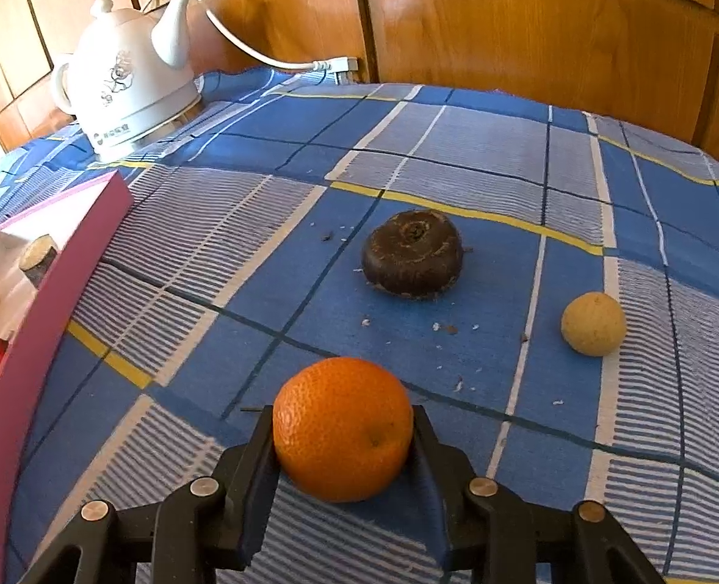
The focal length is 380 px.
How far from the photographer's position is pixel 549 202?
19.8 cm

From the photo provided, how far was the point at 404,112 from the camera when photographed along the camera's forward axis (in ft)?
0.972

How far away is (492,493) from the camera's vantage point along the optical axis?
0.234 ft

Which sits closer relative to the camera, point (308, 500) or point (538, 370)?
point (308, 500)

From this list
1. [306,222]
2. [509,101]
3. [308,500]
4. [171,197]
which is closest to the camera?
[308,500]

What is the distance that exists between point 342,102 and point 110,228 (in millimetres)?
234

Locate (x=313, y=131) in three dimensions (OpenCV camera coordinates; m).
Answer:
(-0.036, -0.130, 0.283)

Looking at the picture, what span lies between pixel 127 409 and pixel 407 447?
116 millimetres

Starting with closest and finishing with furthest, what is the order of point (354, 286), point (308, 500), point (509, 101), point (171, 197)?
point (308, 500), point (354, 286), point (171, 197), point (509, 101)

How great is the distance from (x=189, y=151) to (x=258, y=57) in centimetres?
14.2

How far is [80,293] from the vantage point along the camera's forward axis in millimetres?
179

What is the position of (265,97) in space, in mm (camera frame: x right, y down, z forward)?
(-101, -217, 367)

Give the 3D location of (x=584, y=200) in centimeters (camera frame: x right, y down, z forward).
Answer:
(13.9, -5.8, 19.7)

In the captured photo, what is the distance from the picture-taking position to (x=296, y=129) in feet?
0.948

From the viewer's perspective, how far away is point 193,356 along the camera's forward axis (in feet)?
0.486

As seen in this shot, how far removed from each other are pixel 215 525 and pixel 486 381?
10.4 cm

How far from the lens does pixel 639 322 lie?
13.7 cm

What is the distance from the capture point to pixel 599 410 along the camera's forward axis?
11.5cm

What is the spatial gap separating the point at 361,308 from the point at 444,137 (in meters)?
0.169

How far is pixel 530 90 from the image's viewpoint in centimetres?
32.8

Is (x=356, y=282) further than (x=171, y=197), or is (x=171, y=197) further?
(x=171, y=197)

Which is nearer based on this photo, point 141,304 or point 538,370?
point 538,370

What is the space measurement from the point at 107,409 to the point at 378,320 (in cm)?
12.5
